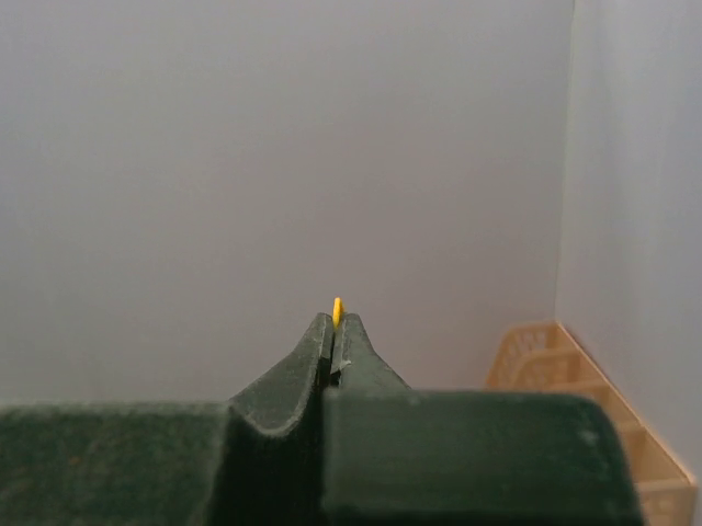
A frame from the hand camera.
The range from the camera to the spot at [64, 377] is 81.0 centimetres.
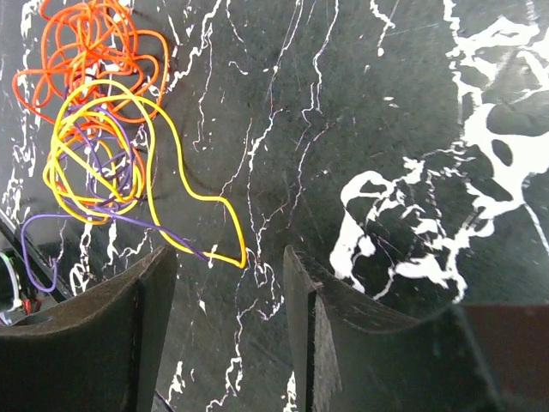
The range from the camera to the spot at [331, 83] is 15.7 centimetres.
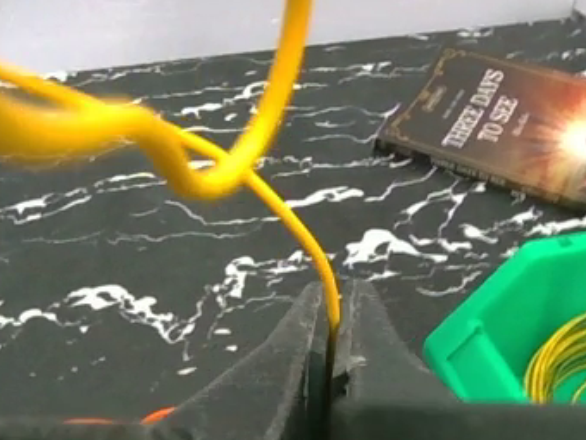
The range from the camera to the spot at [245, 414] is 8.0 centimetres.
